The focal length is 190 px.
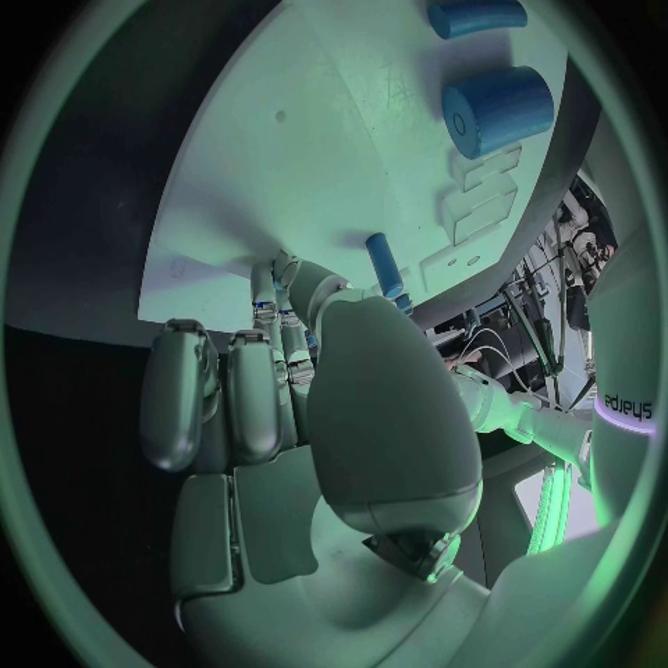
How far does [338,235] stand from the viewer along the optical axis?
128mm

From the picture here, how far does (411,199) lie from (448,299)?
1.194ft

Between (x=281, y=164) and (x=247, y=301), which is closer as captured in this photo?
(x=281, y=164)

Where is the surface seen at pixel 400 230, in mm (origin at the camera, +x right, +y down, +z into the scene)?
(62, -72, 147)

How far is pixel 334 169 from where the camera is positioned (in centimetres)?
8.5

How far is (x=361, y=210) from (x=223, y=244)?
0.296 ft

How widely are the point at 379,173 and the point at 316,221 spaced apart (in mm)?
46

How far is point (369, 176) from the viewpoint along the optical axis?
9.4 centimetres

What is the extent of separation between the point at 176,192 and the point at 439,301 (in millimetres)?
456

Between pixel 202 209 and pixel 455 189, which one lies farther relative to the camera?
pixel 455 189

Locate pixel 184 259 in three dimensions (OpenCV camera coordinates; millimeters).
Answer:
(-108, -44, 112)

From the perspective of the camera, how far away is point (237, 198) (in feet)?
0.264

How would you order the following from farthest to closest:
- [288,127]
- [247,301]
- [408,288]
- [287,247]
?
1. [408,288]
2. [247,301]
3. [287,247]
4. [288,127]

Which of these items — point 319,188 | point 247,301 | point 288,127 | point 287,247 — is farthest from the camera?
point 247,301

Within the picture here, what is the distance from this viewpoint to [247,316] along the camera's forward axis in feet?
0.682

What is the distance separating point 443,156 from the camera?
0.292 ft

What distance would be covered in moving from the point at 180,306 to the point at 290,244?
13.0 cm

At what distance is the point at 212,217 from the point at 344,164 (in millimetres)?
75

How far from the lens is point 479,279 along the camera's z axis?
1.071 ft

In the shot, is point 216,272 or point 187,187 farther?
point 216,272

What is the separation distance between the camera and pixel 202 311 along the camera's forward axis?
0.560ft

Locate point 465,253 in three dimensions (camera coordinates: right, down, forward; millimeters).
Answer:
(179, -83, 198)

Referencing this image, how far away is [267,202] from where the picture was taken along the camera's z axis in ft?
0.293
